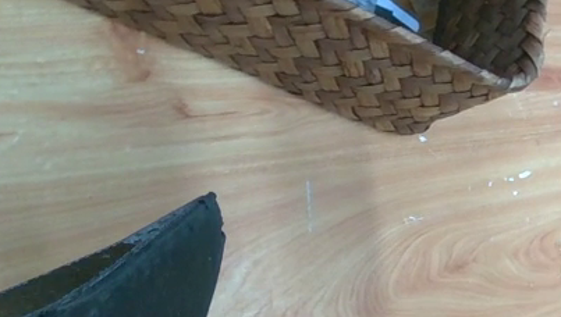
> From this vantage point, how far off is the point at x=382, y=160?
28.0 centimeters.
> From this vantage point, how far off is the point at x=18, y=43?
23.0 centimeters.
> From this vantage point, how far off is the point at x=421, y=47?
20.2 centimeters.
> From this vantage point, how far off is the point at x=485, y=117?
31.0 centimeters.
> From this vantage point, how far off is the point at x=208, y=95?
25.4 centimeters.
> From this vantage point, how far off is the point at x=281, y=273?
25.3 centimeters.
